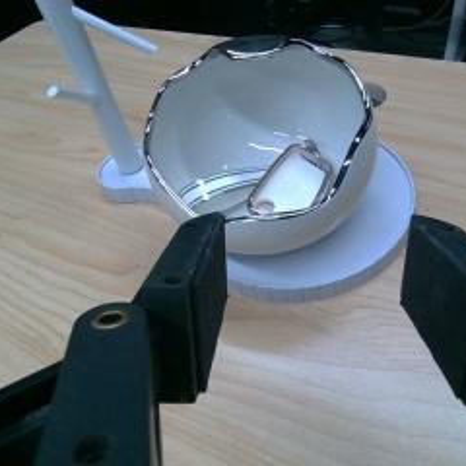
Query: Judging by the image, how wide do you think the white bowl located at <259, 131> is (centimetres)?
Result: approximately 13.0 centimetres
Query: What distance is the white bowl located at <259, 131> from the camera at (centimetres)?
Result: approximately 29.8 centimetres
